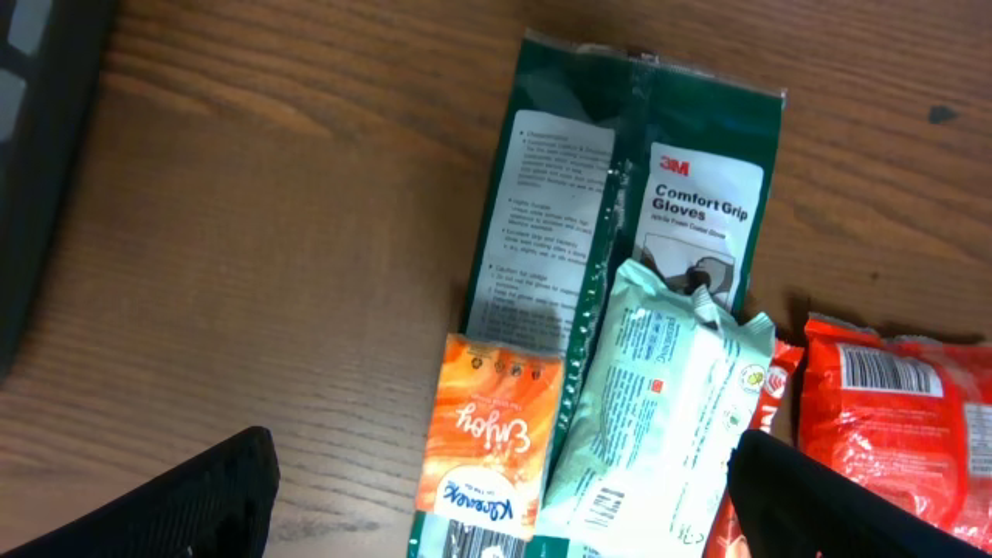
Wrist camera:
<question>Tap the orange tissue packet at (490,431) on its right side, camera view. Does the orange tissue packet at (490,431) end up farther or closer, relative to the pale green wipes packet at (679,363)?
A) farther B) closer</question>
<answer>A)</answer>
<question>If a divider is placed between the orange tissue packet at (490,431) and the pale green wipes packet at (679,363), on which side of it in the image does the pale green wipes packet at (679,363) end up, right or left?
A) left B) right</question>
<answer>B)</answer>
